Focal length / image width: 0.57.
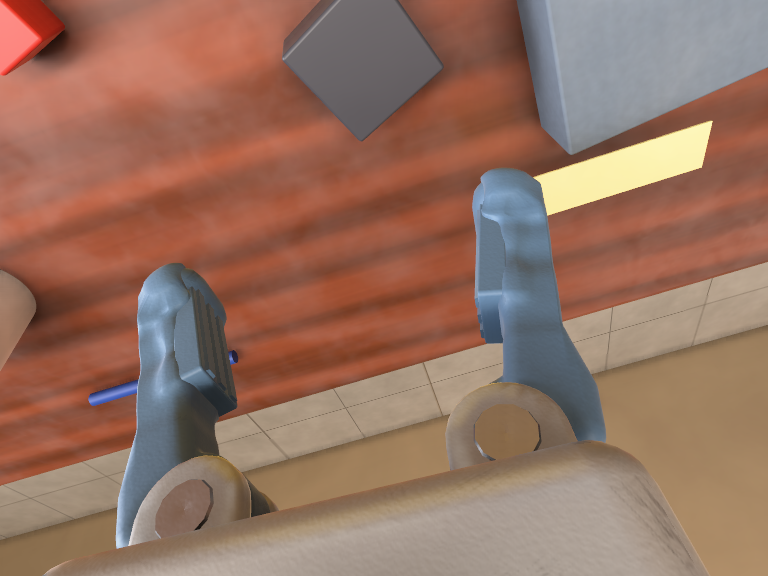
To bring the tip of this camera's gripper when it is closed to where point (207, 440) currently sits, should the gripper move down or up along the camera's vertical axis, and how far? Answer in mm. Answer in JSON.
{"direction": "down", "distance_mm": 41}

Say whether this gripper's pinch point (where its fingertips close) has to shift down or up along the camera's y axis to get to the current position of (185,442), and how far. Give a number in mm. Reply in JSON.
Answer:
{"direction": "down", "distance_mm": 39}

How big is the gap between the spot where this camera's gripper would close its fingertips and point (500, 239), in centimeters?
4.5

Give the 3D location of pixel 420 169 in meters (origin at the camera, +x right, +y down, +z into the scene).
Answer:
(0.025, -0.082, 0.310)

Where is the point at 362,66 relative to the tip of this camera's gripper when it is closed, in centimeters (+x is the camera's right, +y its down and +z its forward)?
(0.1, -10.2, 10.6)

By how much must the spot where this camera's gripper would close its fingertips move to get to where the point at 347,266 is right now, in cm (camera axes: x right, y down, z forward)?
(-1.7, -0.6, 23.6)

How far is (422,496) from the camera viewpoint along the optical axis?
0.153 ft

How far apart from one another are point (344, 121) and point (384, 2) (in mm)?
59

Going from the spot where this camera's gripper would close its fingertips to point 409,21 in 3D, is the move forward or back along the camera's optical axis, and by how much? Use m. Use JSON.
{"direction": "forward", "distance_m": 0.096}

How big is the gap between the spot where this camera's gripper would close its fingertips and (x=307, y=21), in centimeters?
16.4

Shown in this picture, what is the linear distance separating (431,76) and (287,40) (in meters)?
0.08

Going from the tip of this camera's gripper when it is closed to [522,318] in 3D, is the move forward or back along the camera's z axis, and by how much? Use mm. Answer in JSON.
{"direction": "back", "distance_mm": 41}

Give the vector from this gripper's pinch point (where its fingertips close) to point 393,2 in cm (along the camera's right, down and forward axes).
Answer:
(1.6, -12.4, 9.0)

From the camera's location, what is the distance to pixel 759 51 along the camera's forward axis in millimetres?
242

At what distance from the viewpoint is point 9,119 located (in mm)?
254

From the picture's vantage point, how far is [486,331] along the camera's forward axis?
3.68 inches

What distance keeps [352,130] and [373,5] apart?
0.06 m

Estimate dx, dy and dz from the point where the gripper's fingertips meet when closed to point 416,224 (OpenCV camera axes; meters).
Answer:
(0.037, -0.037, 0.218)

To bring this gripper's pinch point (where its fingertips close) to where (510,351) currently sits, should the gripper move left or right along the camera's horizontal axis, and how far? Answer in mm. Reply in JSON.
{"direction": "right", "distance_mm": 33}

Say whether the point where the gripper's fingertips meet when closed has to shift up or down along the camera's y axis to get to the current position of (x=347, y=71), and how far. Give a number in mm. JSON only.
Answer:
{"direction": "up", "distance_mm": 100}
